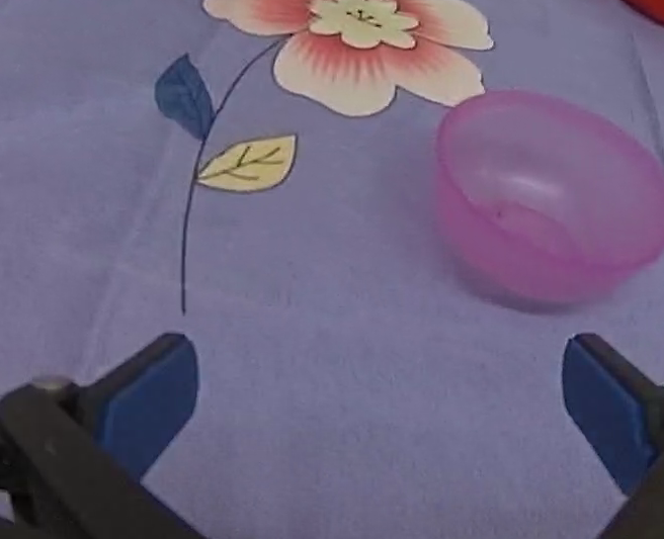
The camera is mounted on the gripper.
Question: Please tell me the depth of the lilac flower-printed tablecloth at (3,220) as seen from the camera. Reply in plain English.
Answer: The lilac flower-printed tablecloth at (3,220) has a depth from the camera of 26.5 cm.

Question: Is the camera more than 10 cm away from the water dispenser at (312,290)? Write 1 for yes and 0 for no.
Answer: This image doesn't seem to have a water dispenser in it.

